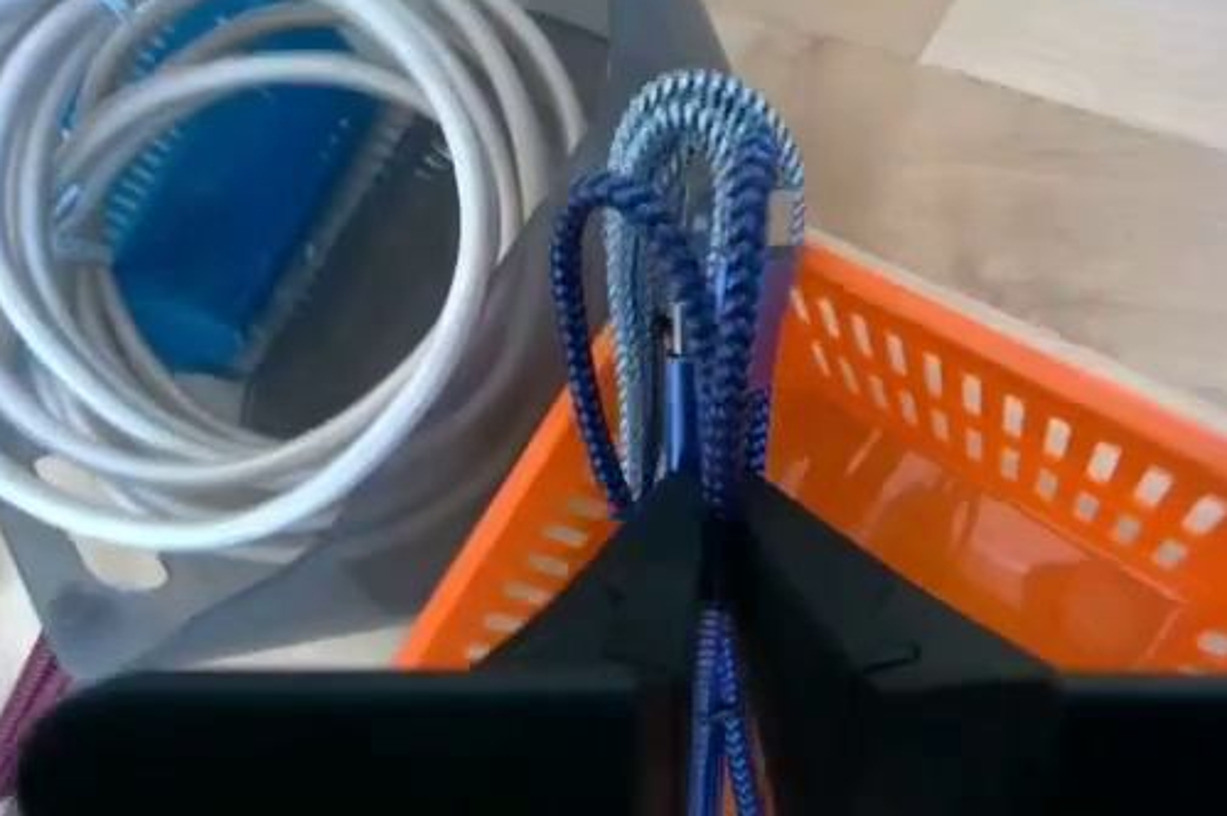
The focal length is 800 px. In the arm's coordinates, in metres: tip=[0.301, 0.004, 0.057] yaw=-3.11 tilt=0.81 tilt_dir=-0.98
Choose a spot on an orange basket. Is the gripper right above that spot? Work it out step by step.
Orange basket: pixel (1041, 485)
Spot straight below the gripper: (860, 545)
Gap right in the image ≈ 0.036 m
Gap up in the image ≈ 0.007 m
Image right, in the arm's axes = (cos(yaw), sin(yaw)) = (cos(-3.11), sin(-3.11)) = (-1.000, -0.032)
Image up, in the arm's axes = (-sin(yaw), cos(yaw)) = (0.032, -1.000)
Move = gap right × image right + gap up × image up = 0.036 × (-1.000, -0.032) + 0.007 × (0.032, -1.000) = (-0.036, -0.008) m
Target = tip + move = (0.301, 0.004) + (-0.036, -0.008) = (0.265, -0.004) m
Distance to move = √((-0.036)² + (-0.008)²) = 0.037 m
Lined up (within 0.02 m)? 0.037 ≥ 0.02, so no
